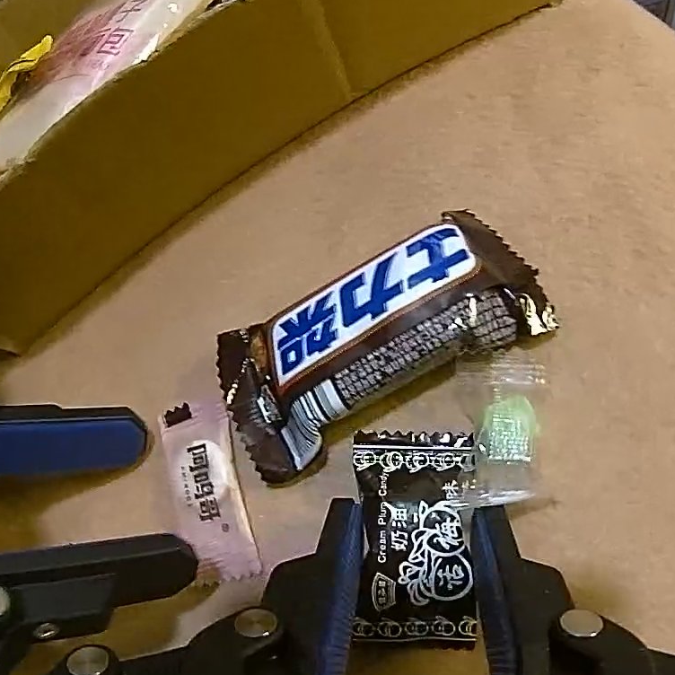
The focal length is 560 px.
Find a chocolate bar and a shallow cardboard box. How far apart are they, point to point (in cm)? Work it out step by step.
Chocolate bar: pixel (449, 291), depth ≈ 12.2 cm
Shallow cardboard box: pixel (269, 65), depth ≈ 13.3 cm
Gap across the image ≈ 8.3 cm
Depth gap = 13.3 − 12.2 = 1.1 cm
Total distance = √(gap across the image² + depth gap²) = √(8.3² + 1.1²) = 8.4 cm
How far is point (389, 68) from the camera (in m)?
0.160
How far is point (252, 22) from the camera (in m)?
0.117
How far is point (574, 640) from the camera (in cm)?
7.4
